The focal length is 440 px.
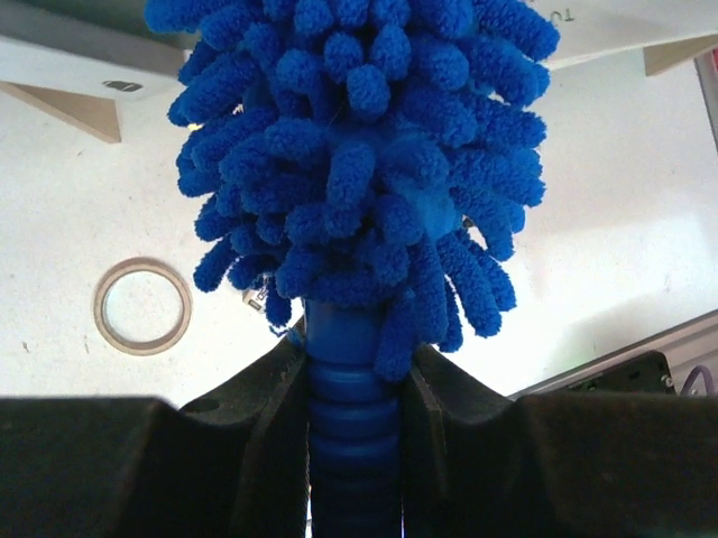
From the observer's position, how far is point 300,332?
0.392 ft

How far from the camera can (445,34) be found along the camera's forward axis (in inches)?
3.47

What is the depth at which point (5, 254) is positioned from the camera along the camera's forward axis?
42.0 cm

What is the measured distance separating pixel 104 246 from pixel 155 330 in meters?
0.10

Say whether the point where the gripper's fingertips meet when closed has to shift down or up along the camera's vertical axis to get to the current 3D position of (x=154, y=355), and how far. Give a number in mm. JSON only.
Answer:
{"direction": "down", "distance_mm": 71}

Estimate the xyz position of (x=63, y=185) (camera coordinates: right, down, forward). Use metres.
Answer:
(-0.286, -0.080, 0.422)

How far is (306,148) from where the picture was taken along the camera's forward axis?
0.09 metres

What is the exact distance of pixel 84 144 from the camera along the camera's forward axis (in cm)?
42.1

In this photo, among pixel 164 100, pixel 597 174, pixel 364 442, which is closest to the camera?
pixel 364 442

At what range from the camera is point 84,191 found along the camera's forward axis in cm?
42.5

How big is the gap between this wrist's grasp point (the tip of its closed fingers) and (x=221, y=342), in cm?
33.9

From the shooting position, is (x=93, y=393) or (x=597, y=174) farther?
(x=597, y=174)

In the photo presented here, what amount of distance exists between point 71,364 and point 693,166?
27.97 inches

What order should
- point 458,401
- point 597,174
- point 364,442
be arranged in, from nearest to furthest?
1. point 458,401
2. point 364,442
3. point 597,174

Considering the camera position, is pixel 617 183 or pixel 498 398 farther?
pixel 617 183

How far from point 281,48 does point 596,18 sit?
34.2 cm

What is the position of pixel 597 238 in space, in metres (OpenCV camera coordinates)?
(0.269, -0.034, 0.495)

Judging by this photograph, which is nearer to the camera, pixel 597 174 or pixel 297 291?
pixel 297 291

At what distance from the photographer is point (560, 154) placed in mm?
482

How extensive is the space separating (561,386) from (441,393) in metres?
0.48

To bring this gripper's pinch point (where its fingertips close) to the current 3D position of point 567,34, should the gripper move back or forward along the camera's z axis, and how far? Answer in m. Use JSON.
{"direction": "forward", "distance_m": 0.182}

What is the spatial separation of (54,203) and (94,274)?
0.253ft

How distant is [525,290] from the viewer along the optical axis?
0.49m

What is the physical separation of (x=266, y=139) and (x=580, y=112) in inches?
19.46

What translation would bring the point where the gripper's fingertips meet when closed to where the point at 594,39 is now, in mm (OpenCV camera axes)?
(182, -194, 185)

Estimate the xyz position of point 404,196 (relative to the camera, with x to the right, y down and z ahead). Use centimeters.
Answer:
(0.9, -1.4, 8.9)

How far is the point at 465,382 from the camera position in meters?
0.09
